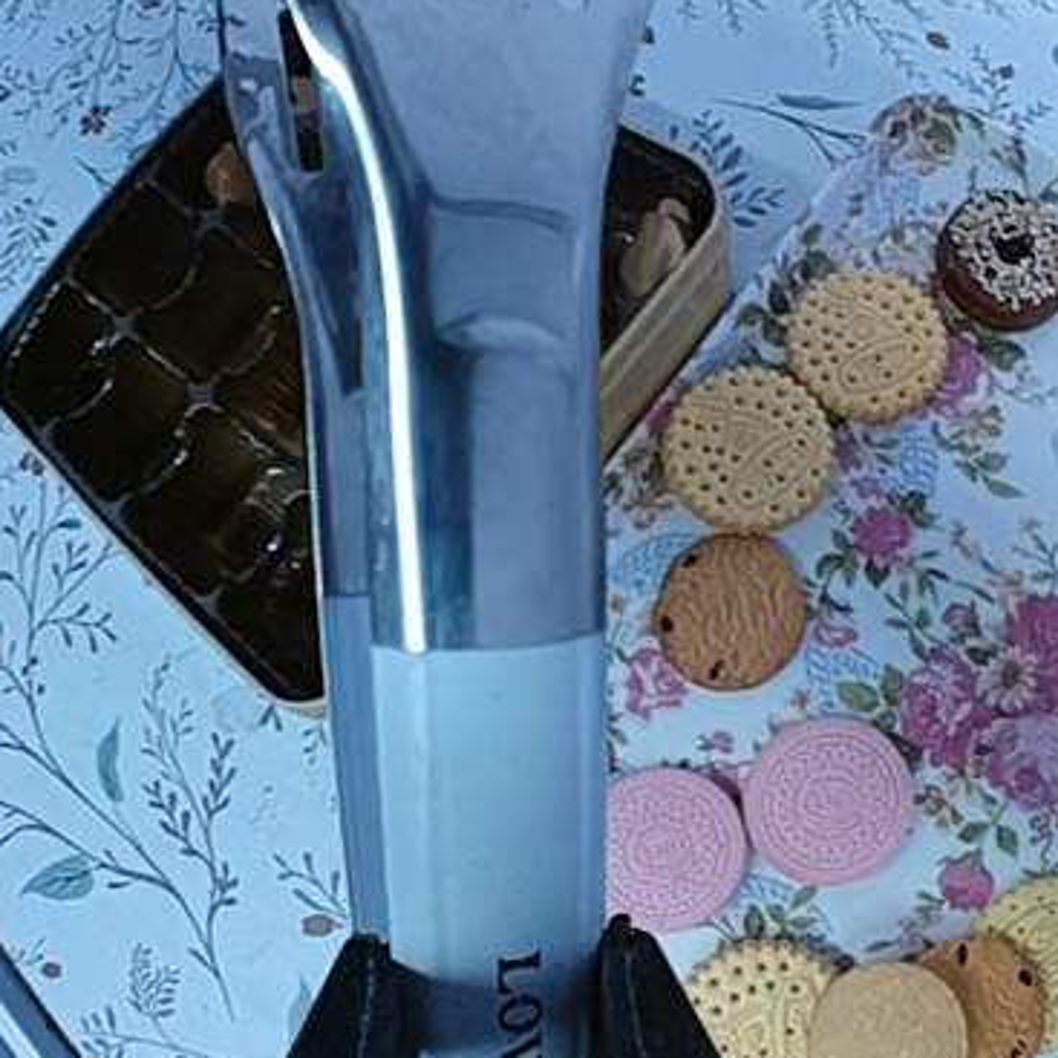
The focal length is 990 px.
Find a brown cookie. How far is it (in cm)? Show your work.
Pixel: (730, 615)
Edges: (730, 534), (730, 687)
Span in pixels = 687 − 534 = 153 px
Real span ≈ 4.1 cm
Distance from the camera = focal length × real span ÷ span in pixels = 990 × 4.1 ÷ 153 = 26.5 cm
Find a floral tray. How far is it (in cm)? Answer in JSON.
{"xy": [993, 566], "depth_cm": 24.6}
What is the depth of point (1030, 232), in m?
0.257
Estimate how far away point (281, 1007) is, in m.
0.259
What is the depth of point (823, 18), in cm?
32.3
